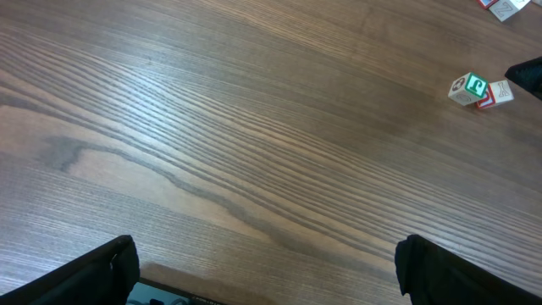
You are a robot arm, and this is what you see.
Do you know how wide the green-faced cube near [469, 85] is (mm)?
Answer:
43 mm or so.
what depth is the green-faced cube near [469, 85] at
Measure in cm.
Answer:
It's roughly 37.2 cm from the lens.
